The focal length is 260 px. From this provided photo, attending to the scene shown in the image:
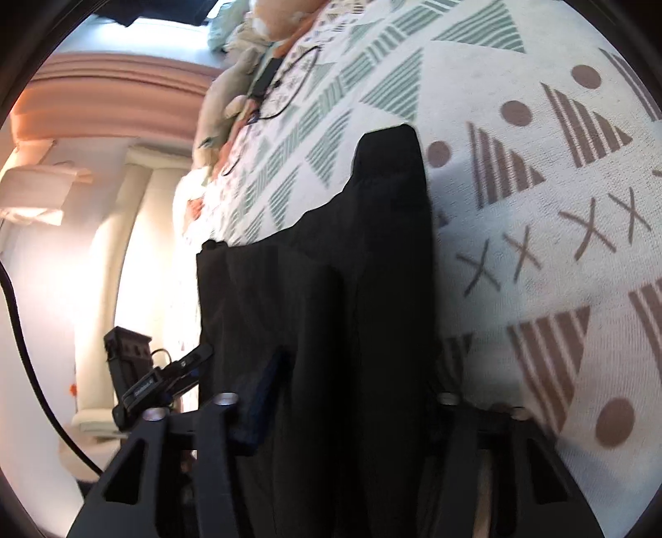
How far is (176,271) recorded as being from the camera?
0.896 metres

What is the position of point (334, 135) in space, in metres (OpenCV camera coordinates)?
(-0.001, -0.123, 0.188)

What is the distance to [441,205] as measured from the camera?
101 mm

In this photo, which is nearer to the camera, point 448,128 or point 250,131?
point 448,128

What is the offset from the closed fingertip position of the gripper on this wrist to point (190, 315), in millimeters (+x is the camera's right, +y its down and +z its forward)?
(-501, 76, 647)

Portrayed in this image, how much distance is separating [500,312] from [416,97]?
131mm

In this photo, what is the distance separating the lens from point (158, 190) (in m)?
1.254

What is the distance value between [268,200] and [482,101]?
0.835 feet

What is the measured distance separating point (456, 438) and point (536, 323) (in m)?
0.043

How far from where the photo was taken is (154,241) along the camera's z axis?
45.86 inches

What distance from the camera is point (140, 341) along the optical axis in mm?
278

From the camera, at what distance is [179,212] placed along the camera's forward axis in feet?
3.850

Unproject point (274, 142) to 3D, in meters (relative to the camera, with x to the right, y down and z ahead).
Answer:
(-0.088, -0.202, 0.320)

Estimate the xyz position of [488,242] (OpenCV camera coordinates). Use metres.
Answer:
(0.056, -0.015, 0.081)

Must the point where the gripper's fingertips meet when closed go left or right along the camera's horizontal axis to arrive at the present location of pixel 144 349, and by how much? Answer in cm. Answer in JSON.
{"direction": "left", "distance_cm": 27.3}

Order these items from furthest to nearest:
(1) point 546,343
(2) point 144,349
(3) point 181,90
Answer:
(3) point 181,90 > (2) point 144,349 > (1) point 546,343

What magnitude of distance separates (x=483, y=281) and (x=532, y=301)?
0.021 meters

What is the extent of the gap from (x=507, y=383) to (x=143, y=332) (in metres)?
1.388

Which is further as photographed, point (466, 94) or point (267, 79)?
point (267, 79)

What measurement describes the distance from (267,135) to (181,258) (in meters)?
0.775

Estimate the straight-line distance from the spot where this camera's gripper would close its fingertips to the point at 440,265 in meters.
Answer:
0.068

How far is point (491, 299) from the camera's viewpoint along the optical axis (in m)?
0.077

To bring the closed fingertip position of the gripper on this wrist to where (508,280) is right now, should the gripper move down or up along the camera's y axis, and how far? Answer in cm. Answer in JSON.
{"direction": "up", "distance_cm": 3.7}

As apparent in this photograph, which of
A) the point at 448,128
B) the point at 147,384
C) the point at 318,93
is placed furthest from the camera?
the point at 318,93

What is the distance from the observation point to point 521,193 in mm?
70

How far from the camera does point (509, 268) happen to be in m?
0.073

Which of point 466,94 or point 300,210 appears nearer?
point 466,94
